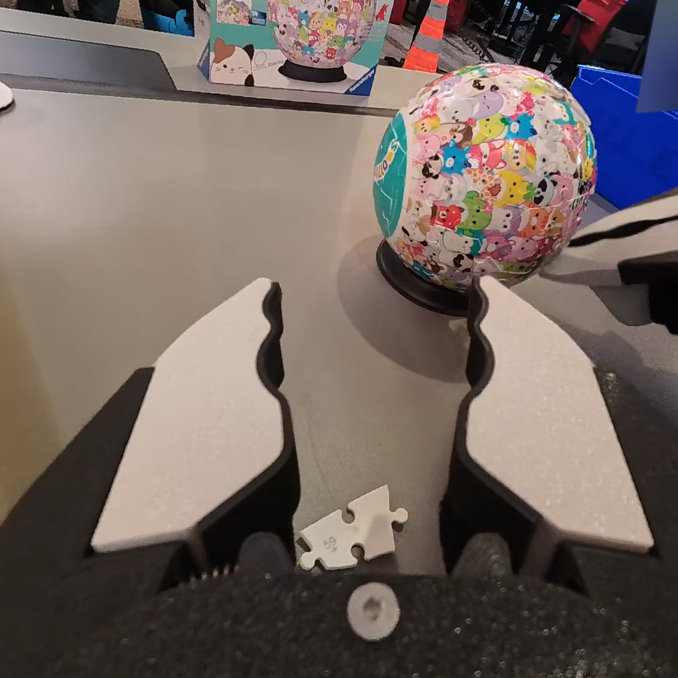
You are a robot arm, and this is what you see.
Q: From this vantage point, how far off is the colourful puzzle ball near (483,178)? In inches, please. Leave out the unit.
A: 7.6
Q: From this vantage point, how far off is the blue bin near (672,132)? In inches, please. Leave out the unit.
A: 14.9
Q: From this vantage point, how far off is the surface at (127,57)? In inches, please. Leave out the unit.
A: 16.6
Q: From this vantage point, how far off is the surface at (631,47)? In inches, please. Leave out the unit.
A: 93.6
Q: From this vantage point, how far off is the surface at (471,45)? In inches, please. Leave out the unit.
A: 152.4
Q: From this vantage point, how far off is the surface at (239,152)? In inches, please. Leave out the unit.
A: 13.8
